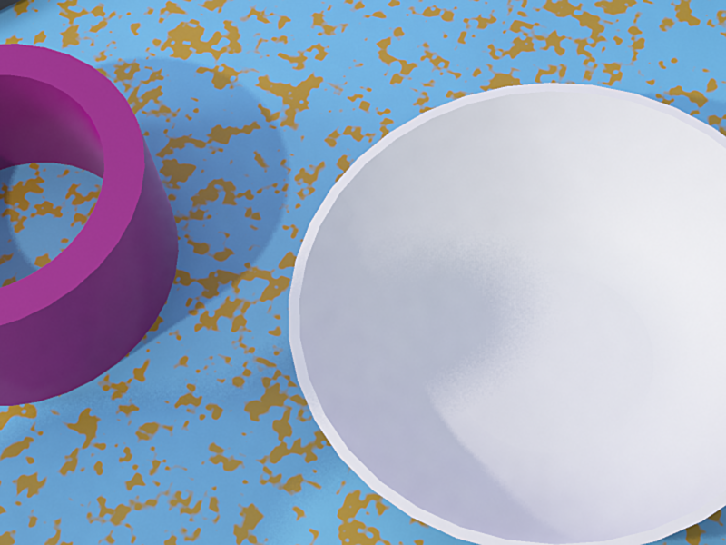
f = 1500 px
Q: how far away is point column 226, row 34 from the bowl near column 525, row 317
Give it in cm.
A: They're about 15.1 centimeters apart.
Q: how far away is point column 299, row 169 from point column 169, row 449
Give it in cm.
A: They're about 10.2 centimeters apart.
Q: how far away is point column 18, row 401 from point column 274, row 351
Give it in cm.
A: They're about 7.8 centimeters apart.
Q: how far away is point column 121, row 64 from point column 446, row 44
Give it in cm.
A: They're about 11.1 centimeters apart.
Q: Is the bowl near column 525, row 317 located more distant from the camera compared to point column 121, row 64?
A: no
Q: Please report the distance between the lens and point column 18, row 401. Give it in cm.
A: The depth is 44.8 centimeters.
